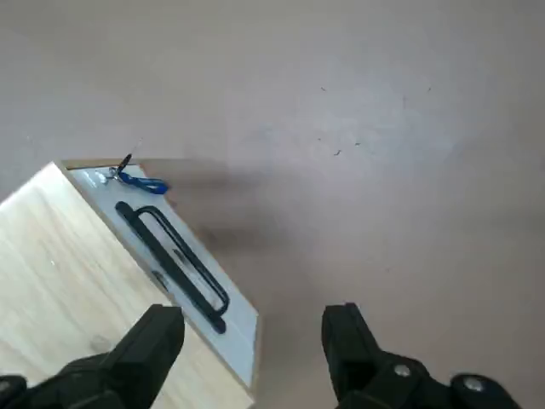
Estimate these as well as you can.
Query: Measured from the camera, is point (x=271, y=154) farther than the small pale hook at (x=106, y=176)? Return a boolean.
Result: True
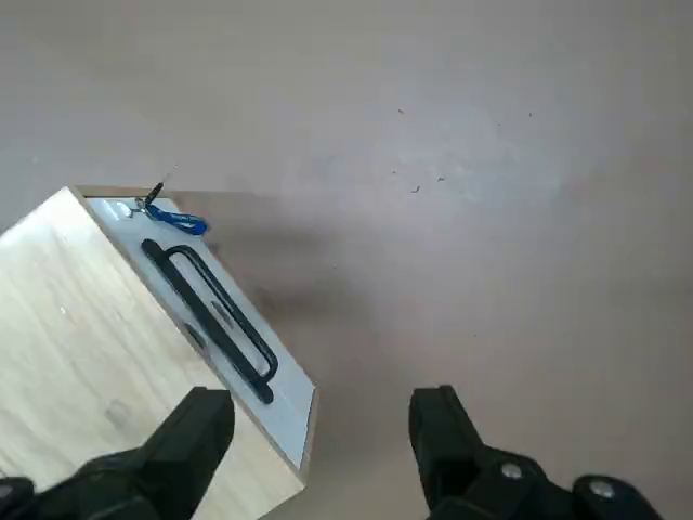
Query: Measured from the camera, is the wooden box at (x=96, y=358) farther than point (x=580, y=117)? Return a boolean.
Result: False
